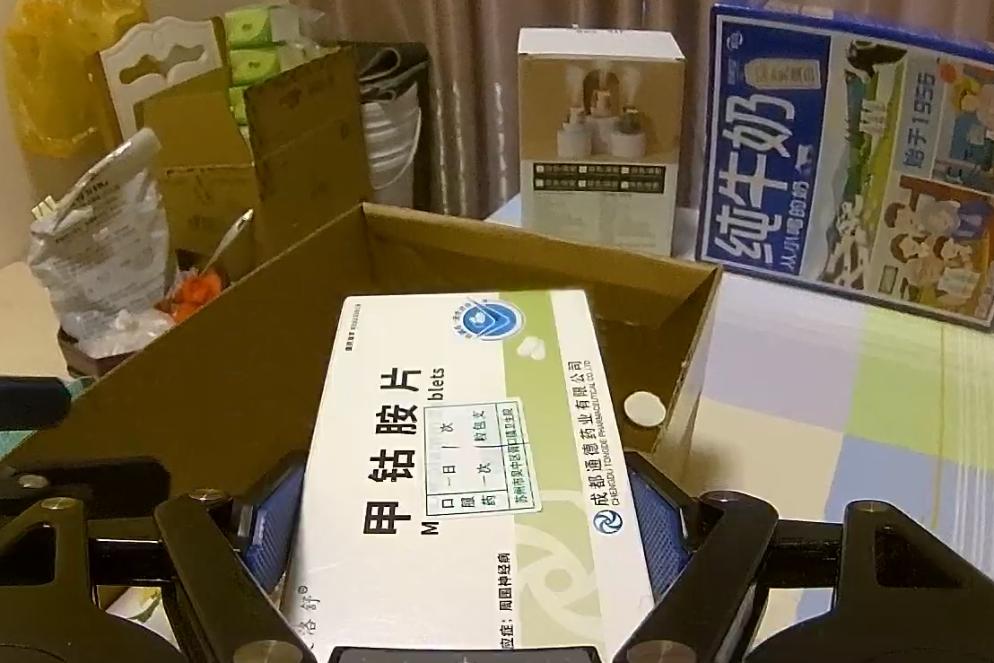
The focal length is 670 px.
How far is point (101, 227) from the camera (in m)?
0.940
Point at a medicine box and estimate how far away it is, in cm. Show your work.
Pixel: (466, 446)
Edge pixels: (305, 476), (627, 477)
Size in the image = √((627 - 305)² + (477 - 476)²) = 322 px
Physical size ≈ 5.7 cm
Distance = focal length × physical size / size in the image = 670 × 5.7 / 322 = 11.9 cm
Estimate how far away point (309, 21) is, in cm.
128.9
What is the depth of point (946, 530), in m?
0.285
